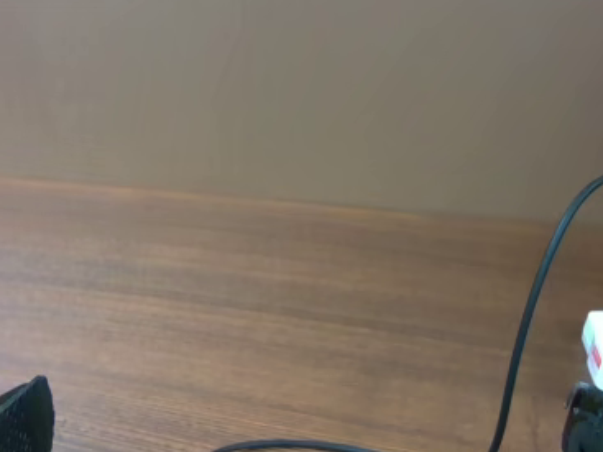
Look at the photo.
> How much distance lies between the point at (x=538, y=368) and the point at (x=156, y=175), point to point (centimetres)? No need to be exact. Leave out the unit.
50
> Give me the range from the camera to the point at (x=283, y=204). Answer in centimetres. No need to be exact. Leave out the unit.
64
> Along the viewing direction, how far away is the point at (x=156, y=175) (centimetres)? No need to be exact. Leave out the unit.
68
